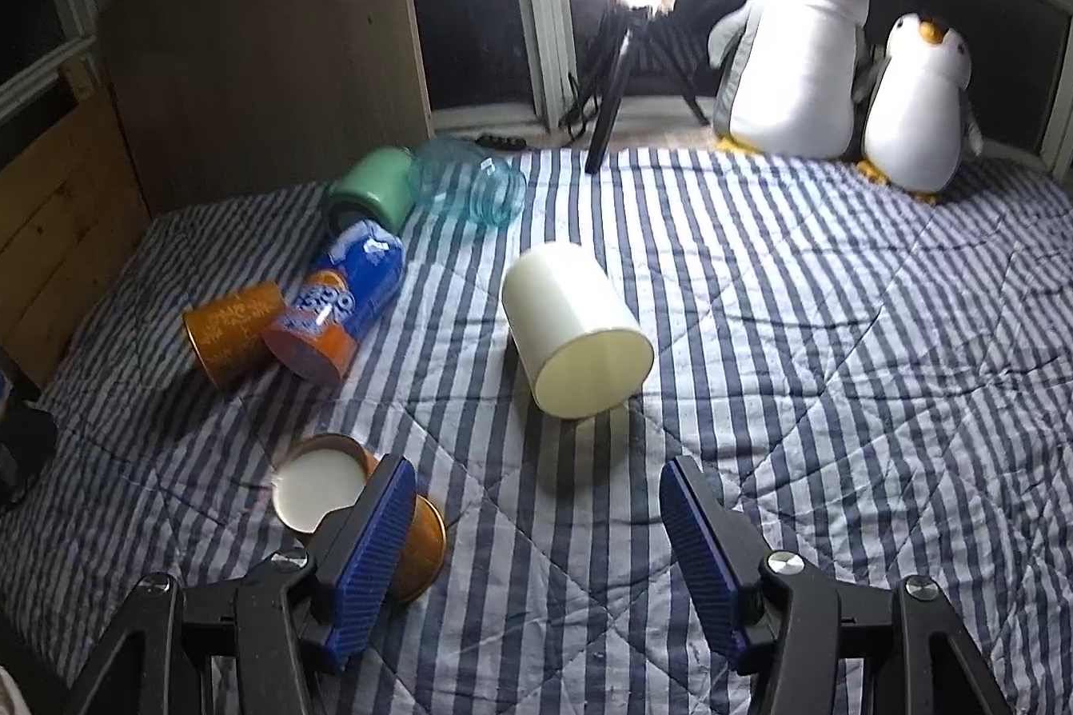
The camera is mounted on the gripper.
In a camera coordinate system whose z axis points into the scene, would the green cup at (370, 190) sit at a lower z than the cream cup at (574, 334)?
no
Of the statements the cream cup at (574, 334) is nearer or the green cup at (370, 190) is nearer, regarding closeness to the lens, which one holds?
the cream cup is nearer
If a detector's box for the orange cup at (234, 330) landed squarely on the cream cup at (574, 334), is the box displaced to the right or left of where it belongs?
right
